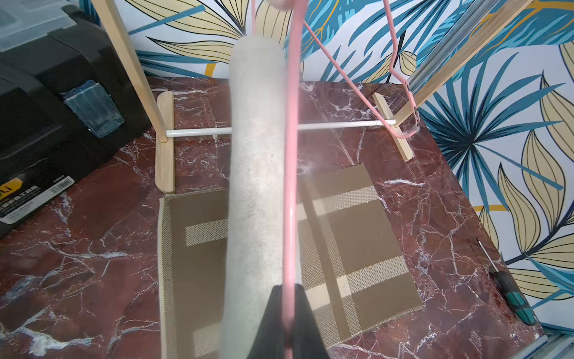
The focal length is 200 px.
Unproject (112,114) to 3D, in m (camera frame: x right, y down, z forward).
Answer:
(-0.267, -0.093, 0.308)

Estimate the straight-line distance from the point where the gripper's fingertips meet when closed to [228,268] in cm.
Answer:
5.4

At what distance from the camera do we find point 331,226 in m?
0.42

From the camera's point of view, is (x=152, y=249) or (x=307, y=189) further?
(x=307, y=189)

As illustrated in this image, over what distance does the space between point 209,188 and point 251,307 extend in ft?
1.01

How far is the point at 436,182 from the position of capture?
55.4 cm

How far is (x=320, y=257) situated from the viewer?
386 mm

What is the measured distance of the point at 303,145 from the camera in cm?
49.4

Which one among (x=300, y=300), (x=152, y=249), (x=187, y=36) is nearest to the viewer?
(x=300, y=300)

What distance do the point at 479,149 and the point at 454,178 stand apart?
105 mm

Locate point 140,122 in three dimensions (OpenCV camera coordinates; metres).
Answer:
(-0.271, -0.098, 0.374)

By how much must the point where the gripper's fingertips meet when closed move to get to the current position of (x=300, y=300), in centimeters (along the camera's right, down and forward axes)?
(0.6, -0.5, -1.5)

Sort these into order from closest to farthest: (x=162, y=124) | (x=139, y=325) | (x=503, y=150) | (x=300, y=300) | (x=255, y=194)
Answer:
(x=300, y=300) < (x=255, y=194) < (x=139, y=325) < (x=162, y=124) < (x=503, y=150)

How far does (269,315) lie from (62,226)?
42.0 cm

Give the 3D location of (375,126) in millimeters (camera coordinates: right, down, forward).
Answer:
(259, -143, 584)

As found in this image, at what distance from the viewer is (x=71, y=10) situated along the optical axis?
10.08 inches

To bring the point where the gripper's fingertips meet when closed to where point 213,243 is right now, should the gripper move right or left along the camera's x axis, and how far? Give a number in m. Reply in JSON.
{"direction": "left", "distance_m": 0.125}

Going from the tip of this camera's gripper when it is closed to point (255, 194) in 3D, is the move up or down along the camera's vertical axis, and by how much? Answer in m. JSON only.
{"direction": "up", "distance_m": 0.040}

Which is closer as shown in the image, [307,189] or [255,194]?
[255,194]

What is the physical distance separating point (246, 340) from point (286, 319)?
0.196 feet

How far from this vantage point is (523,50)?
47.4cm

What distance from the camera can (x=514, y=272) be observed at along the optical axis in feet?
1.76

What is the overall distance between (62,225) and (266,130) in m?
0.38

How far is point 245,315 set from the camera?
4.56 inches

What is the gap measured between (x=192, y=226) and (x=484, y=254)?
2.215 feet

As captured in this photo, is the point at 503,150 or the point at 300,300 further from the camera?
the point at 503,150

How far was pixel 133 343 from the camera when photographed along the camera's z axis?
28.0 cm
